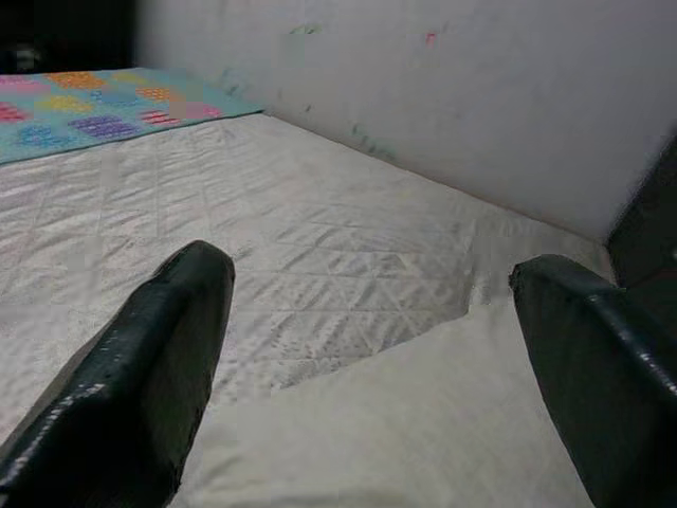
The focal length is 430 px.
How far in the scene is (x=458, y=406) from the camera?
15.07 inches

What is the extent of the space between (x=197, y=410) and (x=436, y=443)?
0.307 m

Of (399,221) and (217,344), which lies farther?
(399,221)

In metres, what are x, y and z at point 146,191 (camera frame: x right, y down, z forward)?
(-0.383, -0.117, 0.853)

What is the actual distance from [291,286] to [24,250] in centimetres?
39.3

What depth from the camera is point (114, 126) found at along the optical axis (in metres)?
1.088

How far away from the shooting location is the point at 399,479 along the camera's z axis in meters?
0.314

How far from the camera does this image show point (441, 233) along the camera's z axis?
1.024 meters

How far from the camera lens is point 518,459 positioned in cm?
34.5

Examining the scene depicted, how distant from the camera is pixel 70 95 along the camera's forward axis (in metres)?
1.183

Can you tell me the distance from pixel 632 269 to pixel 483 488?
2.772ft

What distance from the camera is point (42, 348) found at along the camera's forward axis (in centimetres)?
49.8

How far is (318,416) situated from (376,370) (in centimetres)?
9.1

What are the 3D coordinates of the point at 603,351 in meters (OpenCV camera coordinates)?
(0.042, 0.016, 0.069)

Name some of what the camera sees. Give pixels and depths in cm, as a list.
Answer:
- pillow (401, 423): 36.0 cm

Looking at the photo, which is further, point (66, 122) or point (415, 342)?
point (66, 122)

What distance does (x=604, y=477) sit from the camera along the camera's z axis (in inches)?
2.82
